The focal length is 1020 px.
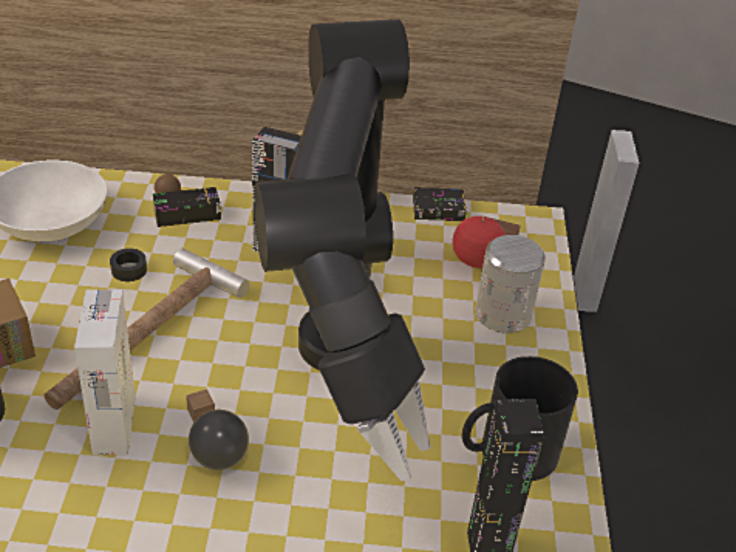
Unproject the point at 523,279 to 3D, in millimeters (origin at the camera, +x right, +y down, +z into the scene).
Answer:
(191, 4, 1273)

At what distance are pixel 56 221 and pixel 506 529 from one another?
0.794 m

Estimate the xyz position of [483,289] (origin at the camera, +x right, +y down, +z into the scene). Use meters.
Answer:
(0.147, 0.018, 1.315)

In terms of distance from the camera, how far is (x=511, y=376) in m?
1.157

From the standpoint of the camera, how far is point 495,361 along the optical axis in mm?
1295

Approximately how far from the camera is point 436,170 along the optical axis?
73.45 inches

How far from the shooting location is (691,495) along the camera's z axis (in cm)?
231.0

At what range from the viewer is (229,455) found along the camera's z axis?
1.095 metres

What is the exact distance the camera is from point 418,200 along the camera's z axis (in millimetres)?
1515

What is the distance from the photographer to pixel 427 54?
1.720m

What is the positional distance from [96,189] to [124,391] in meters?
0.457

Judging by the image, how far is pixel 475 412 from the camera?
1.104 metres

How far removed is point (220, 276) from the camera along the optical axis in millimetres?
1349

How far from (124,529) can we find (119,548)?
0.023 metres

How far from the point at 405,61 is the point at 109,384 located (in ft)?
1.480

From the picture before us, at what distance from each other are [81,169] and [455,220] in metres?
0.552

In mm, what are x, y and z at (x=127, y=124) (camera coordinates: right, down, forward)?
(-434, -274, 1840)
